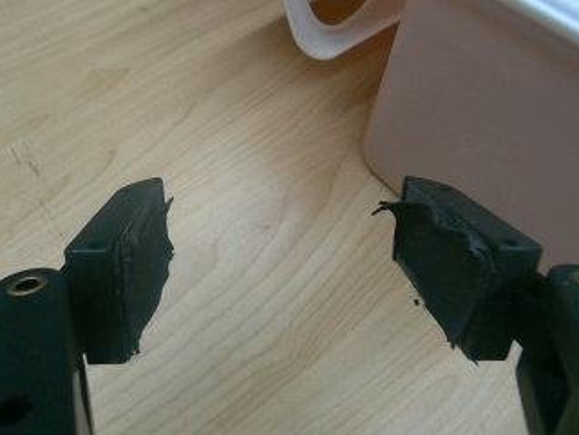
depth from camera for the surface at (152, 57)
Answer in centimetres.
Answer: approx. 29.4 centimetres
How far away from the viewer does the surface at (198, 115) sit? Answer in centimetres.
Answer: approx. 26.8 centimetres
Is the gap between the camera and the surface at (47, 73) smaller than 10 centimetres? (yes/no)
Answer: no
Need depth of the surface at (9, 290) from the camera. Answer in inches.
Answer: approx. 2.5 inches
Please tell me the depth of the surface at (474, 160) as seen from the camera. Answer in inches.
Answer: approx. 7.1 inches
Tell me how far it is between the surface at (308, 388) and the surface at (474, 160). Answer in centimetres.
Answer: approx. 13.1 centimetres
